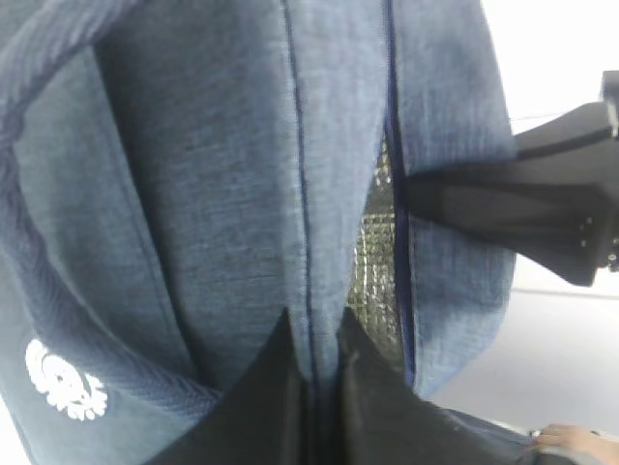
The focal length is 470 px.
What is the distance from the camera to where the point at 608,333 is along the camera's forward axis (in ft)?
2.755

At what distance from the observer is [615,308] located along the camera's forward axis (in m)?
0.828

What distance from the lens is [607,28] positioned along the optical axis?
0.671 meters

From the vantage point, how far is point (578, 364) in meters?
0.876

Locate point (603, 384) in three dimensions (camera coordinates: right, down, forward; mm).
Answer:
(529, 301, 864)

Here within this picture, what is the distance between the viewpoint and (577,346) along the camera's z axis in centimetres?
86.8

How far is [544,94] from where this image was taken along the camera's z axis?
73.9cm

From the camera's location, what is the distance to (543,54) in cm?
72.0

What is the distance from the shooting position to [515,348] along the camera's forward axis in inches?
36.51

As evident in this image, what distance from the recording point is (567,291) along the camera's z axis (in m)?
0.849
